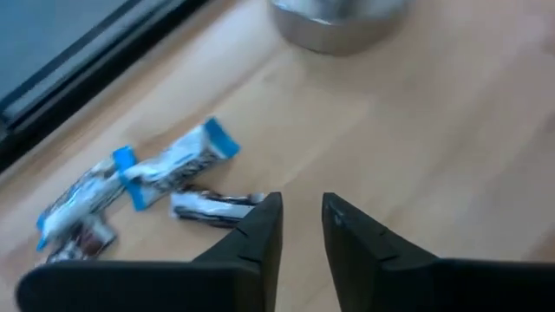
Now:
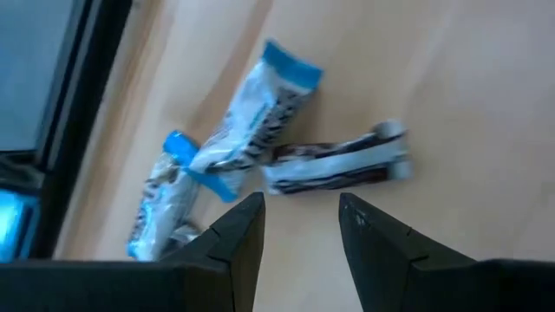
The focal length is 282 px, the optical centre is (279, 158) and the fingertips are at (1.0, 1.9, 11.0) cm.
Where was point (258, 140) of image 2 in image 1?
[178, 174]
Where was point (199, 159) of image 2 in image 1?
[131, 170]
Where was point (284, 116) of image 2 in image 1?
[201, 165]
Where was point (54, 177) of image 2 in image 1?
[13, 140]
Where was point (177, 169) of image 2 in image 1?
[113, 171]
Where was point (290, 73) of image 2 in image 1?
[219, 141]
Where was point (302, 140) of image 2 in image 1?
[207, 187]
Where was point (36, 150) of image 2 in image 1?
[14, 114]
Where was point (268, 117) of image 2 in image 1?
[190, 161]
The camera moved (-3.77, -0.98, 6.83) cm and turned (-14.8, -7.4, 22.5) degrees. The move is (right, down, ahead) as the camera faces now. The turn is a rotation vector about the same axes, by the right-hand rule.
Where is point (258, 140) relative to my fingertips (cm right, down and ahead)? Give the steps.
In image 1: (178, 174)
Lens distortion: small
Without the rotation = (178, 174) rotated by (14.8, 7.4, -22.5) degrees = (216, 133)
Parallax in x = 216 − 258 = -42 px
Pixels from centre = 216 − 279 = -63 px
Depth = (focal length × move right − pixels from centre × move ahead) ÷ parallax = (282 × (-3.77) − (-63) × 6.83) ÷ (-42) = (-1063.14 − (-430.29)) ÷ (-42) = -632.85 ÷ (-42) = 15.1 cm
Right of the camera = (x − centre x) × depth ÷ focal length = (258 − 279) × 15.1 ÷ 282 = -1.1 cm
Down from the camera = (y − centre y) × depth ÷ focal length = (140 − 158) × 15.1 ÷ 282 = -1.0 cm
From the fingertips = (right, down, depth) − fingertips = (-1.1, -1.0, 15.1) − (1.0, 1.9, 11.0) = (-2.1, -2.9, 4.1) cm
Between the fingers? no
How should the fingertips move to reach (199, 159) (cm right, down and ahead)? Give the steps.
In image 1: (131, 170)
Lens distortion: small
Without the rotation = (131, 170) rotated by (14.8, 7.4, -22.5) degrees = (175, 146)
Parallax in x = 175 − 199 = -24 px
Pixels from centre = 175 − 279 = -104 px
Depth = (focal length × move right − pixels from centre × move ahead) ÷ parallax = (282 × (-3.77) − (-104) × 6.83) ÷ (-24) = (-1063.14 − (-710.32)) ÷ (-24) = -352.82 ÷ (-24) = 14.7 cm
Right of the camera = (x − centre x) × depth ÷ focal length = (199 − 279) × 14.7 ÷ 282 = -4.2 cm
Down from the camera = (y − centre y) × depth ÷ focal length = (159 − 158) × 14.7 ÷ 282 = 0.1 cm
From the fingertips = (right, down, depth) − fingertips = (-4.2, 0.1, 14.7) − (1.0, 1.9, 11.0) = (-5.2, -1.8, 3.7) cm
Between the fingers? no
